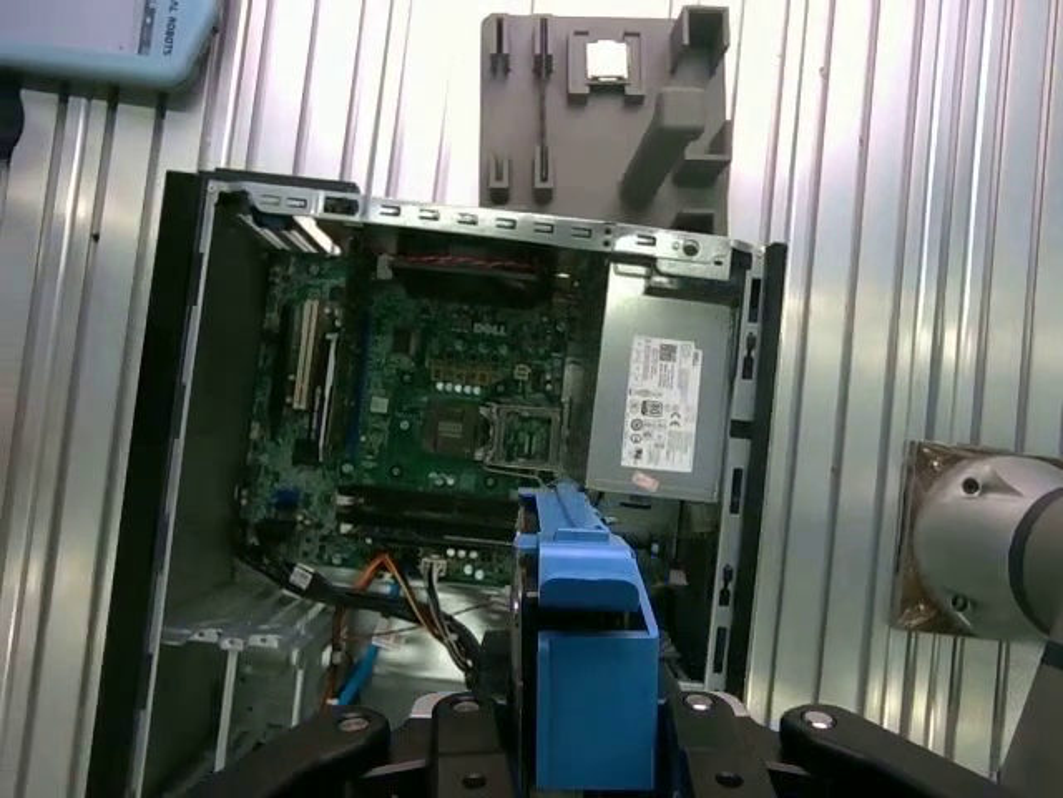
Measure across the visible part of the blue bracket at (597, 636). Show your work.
True size ~ 2.2 cm
Opposite edges: (539, 641), (657, 632)
Apparent size = sqrt((657 - 539)**2 + (641 - 632)**2) = 118 px
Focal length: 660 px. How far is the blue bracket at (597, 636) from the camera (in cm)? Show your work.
Distance = focal length * true size / apparent size = 660 * 2.2 / 118 = 12.3 cm
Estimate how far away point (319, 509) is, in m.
0.520
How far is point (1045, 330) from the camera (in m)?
0.565
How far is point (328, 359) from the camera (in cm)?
45.6
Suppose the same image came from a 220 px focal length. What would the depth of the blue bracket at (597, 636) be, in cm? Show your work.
Distance = focal length * true size / apparent size = 220 * 2.2 / 118 = 4.1 cm
